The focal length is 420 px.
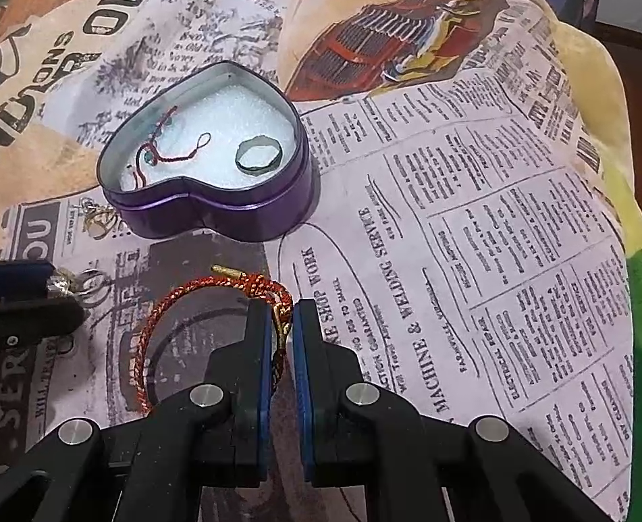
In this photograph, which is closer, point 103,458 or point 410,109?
point 103,458

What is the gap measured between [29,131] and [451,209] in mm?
254

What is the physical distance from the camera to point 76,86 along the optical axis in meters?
0.216

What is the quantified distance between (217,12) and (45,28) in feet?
0.548

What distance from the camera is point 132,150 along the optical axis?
0.190 meters

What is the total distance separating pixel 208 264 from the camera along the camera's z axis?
0.177 meters

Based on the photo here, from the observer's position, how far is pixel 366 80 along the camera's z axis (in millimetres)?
249

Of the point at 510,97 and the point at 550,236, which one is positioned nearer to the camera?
the point at 550,236

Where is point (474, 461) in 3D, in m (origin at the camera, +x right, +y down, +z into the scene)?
(0.029, 0.038, 0.068)

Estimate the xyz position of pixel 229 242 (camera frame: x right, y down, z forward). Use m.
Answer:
(-0.041, -0.008, 0.185)

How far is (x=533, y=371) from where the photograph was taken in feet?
0.456

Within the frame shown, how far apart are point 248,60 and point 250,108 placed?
0.203 ft

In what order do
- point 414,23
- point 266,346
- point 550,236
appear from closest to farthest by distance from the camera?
point 266,346, point 550,236, point 414,23

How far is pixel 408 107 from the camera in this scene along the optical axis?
0.221 metres

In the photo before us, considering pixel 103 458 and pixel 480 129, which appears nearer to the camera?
pixel 103 458

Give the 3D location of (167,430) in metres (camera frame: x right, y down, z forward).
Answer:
(-0.027, 0.032, 0.069)

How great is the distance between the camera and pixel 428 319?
15.3cm

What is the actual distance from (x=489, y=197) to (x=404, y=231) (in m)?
0.047

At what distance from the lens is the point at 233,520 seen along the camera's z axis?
0.368 feet

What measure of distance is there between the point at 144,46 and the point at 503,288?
0.260m

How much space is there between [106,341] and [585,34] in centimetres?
49.2

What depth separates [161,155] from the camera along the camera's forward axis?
0.188 m

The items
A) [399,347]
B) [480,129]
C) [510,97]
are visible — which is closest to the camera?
[399,347]
